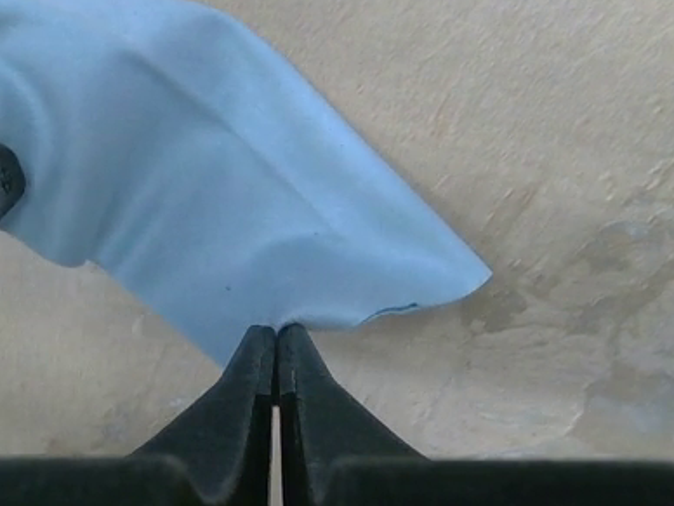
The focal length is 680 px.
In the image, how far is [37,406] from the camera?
0.192 metres

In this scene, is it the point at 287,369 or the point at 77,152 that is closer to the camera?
the point at 287,369

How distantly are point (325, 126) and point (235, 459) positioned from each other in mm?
94

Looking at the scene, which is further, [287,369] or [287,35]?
[287,35]

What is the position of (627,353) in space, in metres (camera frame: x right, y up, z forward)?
(0.071, -0.025, 0.173)

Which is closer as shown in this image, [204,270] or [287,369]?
[287,369]

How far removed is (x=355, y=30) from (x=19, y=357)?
0.420 ft

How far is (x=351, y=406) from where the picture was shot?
0.099m

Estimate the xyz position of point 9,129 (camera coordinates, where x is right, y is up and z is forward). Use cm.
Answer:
(-6.7, 2.5, 13.4)

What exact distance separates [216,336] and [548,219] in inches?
3.29

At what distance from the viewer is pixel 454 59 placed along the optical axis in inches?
6.09

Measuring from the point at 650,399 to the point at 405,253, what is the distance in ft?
0.253

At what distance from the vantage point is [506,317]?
17.2 cm

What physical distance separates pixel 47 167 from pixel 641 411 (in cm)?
15.5

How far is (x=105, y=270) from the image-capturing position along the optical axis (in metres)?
0.166

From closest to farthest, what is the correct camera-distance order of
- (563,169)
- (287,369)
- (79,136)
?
(287,369) < (79,136) < (563,169)

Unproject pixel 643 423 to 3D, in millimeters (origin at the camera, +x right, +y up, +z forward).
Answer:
(78, -43, 178)

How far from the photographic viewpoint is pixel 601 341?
0.566ft

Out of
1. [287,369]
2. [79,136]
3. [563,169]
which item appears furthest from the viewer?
[563,169]

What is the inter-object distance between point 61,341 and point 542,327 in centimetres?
12.9

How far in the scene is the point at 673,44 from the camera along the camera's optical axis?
15.0cm

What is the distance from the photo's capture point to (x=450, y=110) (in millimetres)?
158

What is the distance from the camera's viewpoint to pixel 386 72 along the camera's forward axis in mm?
156
